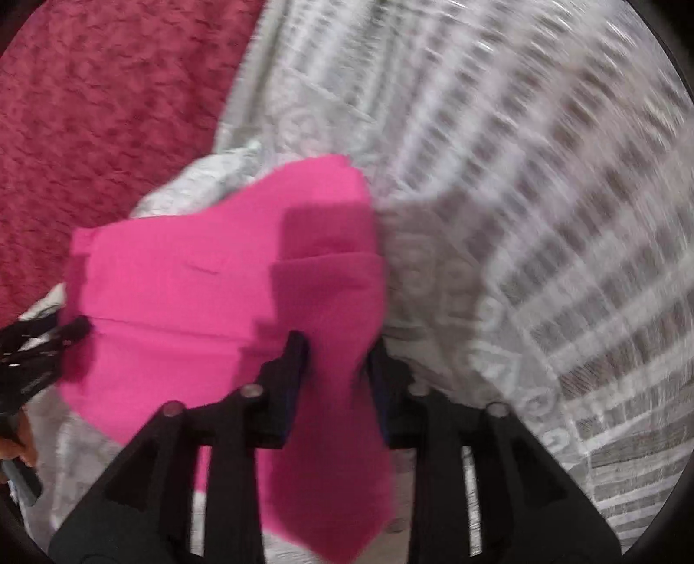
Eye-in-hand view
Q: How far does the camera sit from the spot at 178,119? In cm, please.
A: Looks like 15.9 centimeters.
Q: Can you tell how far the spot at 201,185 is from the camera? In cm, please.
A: The camera is 18.7 centimeters from the spot at 201,185.
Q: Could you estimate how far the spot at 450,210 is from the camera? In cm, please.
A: Somewhere near 8.2 centimeters.
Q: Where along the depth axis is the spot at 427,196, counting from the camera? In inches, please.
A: Roughly 3.6 inches.
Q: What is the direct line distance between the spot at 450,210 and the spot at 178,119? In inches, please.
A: I get 8.3 inches.
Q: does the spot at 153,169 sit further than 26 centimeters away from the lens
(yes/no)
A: no
